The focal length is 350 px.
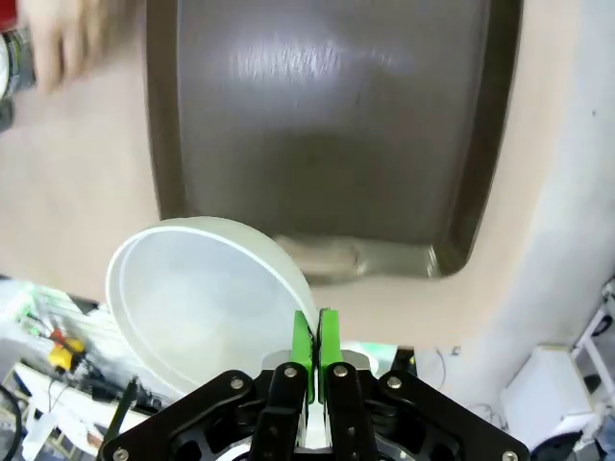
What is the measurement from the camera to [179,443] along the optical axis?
7.9 centimetres

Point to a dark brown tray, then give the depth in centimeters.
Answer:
[327,115], 26.7 centimeters

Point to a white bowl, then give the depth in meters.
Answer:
(207, 299), 0.169 meters

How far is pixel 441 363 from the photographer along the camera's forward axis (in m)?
1.68

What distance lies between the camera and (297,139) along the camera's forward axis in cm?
28.1

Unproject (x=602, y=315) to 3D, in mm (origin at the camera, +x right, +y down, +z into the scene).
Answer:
(1623, 426, 1397)

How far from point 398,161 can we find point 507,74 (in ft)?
0.39

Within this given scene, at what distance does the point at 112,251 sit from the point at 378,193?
30.7 cm

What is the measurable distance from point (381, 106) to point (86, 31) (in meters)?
0.23

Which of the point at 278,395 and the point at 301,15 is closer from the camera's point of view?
the point at 278,395

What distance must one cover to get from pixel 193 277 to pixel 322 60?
0.19m

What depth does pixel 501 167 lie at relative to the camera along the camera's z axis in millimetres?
270

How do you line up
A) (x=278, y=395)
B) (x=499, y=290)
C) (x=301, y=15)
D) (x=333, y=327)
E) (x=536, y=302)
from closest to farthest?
(x=278, y=395), (x=333, y=327), (x=301, y=15), (x=499, y=290), (x=536, y=302)

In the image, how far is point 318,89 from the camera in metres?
0.26

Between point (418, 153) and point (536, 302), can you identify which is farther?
point (536, 302)

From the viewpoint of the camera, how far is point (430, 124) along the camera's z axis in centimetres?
26.1

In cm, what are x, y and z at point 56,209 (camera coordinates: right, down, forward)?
(-31.2, -3.5, 35.2)

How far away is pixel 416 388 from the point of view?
101mm

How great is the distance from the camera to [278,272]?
4.87 inches
